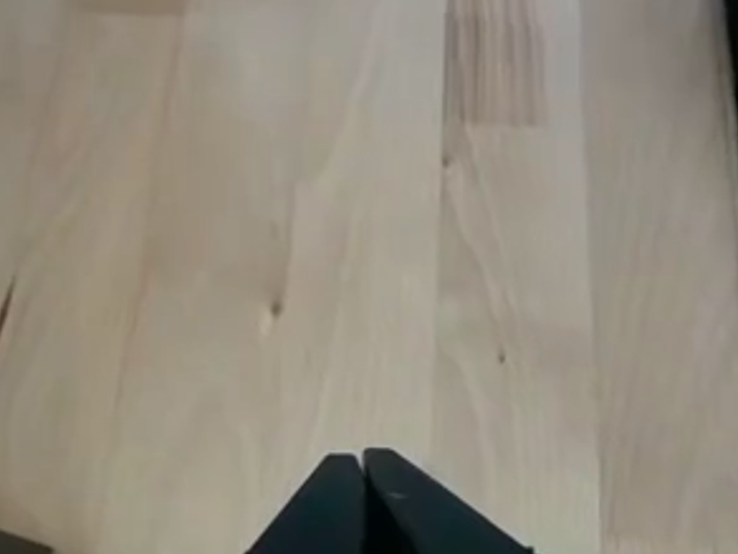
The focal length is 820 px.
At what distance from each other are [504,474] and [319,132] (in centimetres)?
12.9

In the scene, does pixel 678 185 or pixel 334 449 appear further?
pixel 678 185

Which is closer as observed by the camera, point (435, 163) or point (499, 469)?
point (499, 469)

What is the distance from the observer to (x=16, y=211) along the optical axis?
0.869ft

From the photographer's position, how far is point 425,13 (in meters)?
0.31

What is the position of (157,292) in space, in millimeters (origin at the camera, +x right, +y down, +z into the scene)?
(-68, 5, 255)

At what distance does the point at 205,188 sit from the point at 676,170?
0.16 meters

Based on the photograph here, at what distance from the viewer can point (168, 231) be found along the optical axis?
0.869 ft

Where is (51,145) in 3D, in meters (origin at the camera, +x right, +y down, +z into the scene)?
(-0.110, -0.046, 0.277)

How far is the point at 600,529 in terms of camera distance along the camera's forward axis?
0.23 meters

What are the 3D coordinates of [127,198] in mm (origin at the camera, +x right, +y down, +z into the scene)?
(-81, -26, 269)

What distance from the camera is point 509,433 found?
244 mm

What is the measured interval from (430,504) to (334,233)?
185mm

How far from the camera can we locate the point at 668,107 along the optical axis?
30.0 cm

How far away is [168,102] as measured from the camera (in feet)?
0.94

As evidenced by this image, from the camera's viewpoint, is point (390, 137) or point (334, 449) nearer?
point (334, 449)

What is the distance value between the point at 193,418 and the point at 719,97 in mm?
210

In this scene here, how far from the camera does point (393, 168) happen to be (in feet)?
0.92

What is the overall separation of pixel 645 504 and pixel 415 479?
16.3 cm

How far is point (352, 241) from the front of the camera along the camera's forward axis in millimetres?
268
